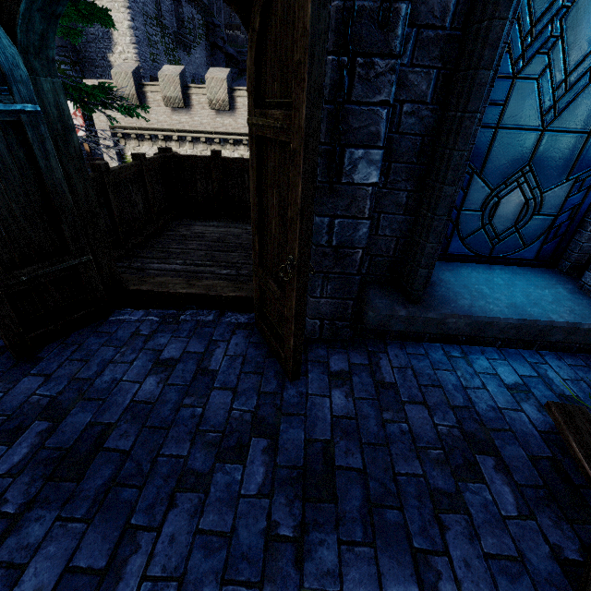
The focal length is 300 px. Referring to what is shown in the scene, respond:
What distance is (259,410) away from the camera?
2.19 metres

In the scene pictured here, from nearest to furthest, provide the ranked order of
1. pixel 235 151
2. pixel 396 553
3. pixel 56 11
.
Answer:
pixel 396 553 < pixel 56 11 < pixel 235 151

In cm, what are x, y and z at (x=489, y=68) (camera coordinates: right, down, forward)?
(104, -121, 158)

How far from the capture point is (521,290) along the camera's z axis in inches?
102

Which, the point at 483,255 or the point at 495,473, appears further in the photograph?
the point at 483,255

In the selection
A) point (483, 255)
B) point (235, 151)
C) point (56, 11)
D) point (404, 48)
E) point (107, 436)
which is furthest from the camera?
point (235, 151)

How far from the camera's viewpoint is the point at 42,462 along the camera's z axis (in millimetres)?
1812

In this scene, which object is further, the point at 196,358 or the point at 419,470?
the point at 196,358

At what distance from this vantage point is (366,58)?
1.75 m

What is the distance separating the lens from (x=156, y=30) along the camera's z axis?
26125mm

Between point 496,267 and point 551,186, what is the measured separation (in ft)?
2.53

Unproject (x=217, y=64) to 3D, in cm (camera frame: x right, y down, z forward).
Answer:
(-1069, -3168, 4047)

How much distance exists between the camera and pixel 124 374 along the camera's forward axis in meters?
2.42

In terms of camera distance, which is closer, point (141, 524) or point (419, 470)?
point (141, 524)

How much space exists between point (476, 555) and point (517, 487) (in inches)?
21.5

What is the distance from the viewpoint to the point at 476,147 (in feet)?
7.78

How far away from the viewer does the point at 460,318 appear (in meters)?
2.31

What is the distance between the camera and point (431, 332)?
240 cm

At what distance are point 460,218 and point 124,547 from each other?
3287 millimetres

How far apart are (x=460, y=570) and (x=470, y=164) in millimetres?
2705

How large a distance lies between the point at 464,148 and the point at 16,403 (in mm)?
3499

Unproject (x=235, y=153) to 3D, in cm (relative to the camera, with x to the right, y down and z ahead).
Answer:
(-437, -1039, 2166)

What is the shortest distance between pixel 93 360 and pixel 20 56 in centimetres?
227
